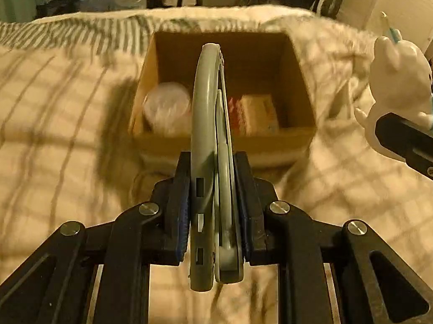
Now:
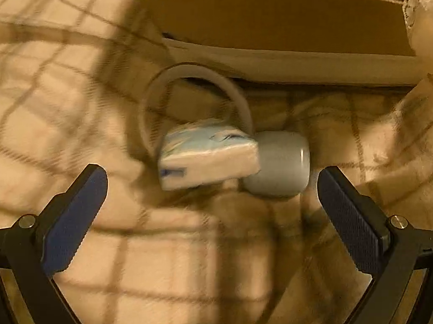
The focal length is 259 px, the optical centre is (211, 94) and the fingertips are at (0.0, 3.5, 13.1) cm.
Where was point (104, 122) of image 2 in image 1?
[109, 202]
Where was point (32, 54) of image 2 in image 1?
[50, 156]
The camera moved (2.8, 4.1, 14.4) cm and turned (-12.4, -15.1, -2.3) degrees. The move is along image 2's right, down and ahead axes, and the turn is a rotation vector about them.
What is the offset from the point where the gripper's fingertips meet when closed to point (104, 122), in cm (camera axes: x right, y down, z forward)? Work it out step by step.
In image 1: (109, 202)
Lens distortion: too large to triangulate
Depth by eye: about 17.3 cm
Right of the camera: about -7.6 cm
Down from the camera: about 2.0 cm
From the fingertips = (right, down, depth) - fingertips = (-7.6, 2.0, 17.3) - (0.0, 3.5, 13.1) = (-7.6, -1.5, 4.2) cm
Would closing now pinch that exact spot? no
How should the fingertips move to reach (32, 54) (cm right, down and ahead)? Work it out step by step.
In image 1: (50, 156)
Lens distortion: large, but it has little effect on this depth
Without the rotation = (50, 156) rotated by (12.4, 15.1, 2.3) degrees = (135, 91)
Parallax in x = 135 - 32 = 103 px
Pixels from centre = 135 - 211 = -76 px
Depth = (focal length * move right - pixels from centre * move ahead) / parallax = (259 * 2.8 - (-76) * 14.4) / 103 = (725.2 - (-1094.4)) / 103 = 1819.6 / 103 = 17.7 cm
Right of the camera: about -15.0 cm
Down from the camera: about -3.4 cm
From the fingertips = (right, down, depth) - fingertips = (-15.0, -3.4, 17.7) - (0.0, 3.5, 13.1) = (-15.0, -6.9, 4.6) cm
Would closing now pinch that exact spot? no
